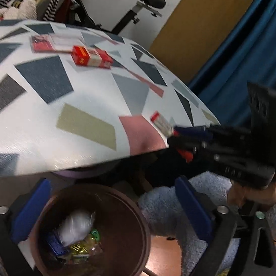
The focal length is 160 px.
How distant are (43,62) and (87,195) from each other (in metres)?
0.308

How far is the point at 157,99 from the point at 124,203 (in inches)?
10.06

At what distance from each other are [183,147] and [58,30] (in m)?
0.516

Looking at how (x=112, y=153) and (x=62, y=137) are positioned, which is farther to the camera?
(x=112, y=153)

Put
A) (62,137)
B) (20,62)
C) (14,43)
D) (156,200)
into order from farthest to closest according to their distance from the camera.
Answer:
(156,200) → (14,43) → (20,62) → (62,137)

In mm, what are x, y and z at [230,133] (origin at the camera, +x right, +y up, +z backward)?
(137, 6, -200)

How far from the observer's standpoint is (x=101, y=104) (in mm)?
247

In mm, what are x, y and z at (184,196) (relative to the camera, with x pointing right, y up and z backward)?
(34, -41, -103)

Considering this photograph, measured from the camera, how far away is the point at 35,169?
139 millimetres

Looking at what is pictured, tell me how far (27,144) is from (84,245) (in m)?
0.444

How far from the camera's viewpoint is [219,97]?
1.709 ft

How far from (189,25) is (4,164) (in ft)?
2.842

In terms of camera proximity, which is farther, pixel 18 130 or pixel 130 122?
pixel 130 122

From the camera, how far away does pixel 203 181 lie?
34.8cm

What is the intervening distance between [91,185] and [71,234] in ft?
0.664

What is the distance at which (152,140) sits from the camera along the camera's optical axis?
0.267 m

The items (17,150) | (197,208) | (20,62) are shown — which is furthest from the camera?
(20,62)

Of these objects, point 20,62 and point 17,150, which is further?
point 20,62

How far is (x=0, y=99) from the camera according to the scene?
0.470ft

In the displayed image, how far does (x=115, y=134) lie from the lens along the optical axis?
22.5cm

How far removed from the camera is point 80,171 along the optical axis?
47.7 centimetres

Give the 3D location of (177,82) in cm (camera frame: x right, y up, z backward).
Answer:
(15.6, 20.7, -55.3)

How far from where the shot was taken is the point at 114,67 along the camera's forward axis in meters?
0.362
